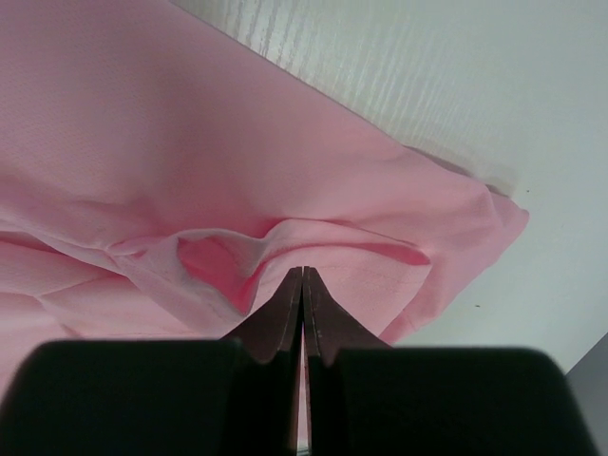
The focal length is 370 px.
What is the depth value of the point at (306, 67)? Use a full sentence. By my estimate, the point at (306, 67) is 14.7 centimeters from the camera.
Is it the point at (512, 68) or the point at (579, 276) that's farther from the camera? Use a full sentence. Of the point at (512, 68) and the point at (579, 276), the more remote from the camera is the point at (579, 276).
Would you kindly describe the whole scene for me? A piece of soft pink material lies crumpled and folded on a pale, smooth surface. Two dark gripper fingers reach in from the bottom of the view, with their tips close together over the material.
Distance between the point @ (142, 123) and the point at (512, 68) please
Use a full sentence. In the real scene, the point @ (142, 123) and the point at (512, 68) are separated by 16.7 centimeters, point to point.
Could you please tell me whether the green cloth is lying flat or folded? The cloth is actually pink rather than green, and it is lying with folds and creases.
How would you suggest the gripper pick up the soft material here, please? Gently pinch a raised fold.
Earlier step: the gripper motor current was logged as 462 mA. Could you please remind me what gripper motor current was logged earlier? It was 462 mA.
